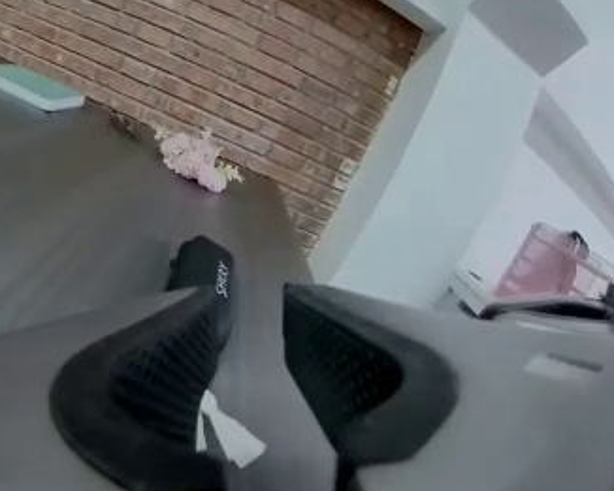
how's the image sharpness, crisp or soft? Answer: Soft, a bit blurry
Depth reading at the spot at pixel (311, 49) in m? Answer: 0.719 meters
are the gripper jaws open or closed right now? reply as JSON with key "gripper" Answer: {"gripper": "open"}
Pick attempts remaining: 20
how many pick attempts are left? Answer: 20 pick attempts
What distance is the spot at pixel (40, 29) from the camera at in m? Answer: 0.461 meters
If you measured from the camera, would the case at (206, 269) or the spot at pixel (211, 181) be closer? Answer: The case at (206, 269)
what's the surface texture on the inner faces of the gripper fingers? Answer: They have a raised grid-like, cross-hatched texture.
